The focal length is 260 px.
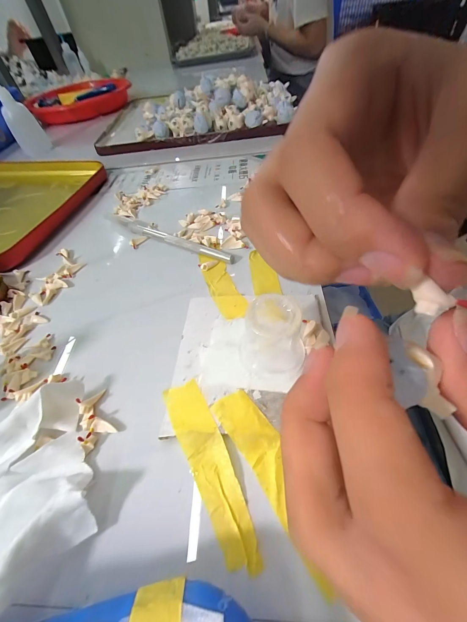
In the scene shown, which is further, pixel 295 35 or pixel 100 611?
pixel 295 35

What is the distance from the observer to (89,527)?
108 millimetres

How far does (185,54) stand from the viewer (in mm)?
777

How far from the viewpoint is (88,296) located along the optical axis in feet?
0.676

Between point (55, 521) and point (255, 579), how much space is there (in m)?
0.082

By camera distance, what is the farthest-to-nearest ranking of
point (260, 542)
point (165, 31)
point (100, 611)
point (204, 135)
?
point (165, 31), point (204, 135), point (260, 542), point (100, 611)

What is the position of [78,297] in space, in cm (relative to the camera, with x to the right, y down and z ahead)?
(-12.4, -1.1, 20.6)

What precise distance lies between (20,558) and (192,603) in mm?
69

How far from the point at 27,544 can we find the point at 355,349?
0.137 m

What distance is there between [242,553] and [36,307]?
0.696 feet

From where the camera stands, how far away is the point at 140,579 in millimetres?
102

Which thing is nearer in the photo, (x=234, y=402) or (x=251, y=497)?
(x=251, y=497)

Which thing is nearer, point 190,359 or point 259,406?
point 259,406

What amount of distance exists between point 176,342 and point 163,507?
8.6 cm

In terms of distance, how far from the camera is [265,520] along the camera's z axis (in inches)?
4.31

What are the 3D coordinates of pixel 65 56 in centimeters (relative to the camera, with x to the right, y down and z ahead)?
(-49.4, -75.1, 76.0)

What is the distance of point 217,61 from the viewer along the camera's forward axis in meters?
0.760

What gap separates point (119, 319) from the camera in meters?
0.187

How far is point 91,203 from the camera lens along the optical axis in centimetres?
29.6

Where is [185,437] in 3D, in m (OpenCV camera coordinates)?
(-0.024, 0.064, 0.130)

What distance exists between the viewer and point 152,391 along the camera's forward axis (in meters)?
0.150

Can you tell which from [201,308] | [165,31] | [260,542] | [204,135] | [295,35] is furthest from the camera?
[295,35]

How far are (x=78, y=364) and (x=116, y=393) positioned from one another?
0.125 feet
